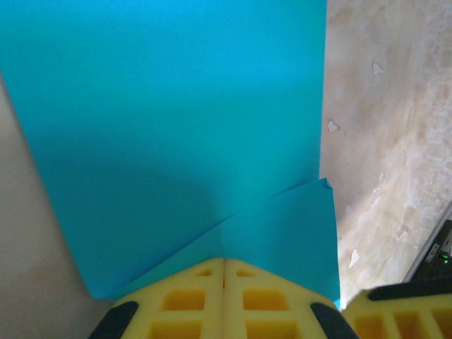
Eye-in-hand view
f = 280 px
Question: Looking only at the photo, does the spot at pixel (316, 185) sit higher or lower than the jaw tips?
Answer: Higher.

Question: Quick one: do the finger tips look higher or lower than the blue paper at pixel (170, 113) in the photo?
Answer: Lower.

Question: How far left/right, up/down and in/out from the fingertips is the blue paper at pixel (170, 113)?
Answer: 1.4 centimetres to the left / 5.4 centimetres up / 0.2 centimetres forward.

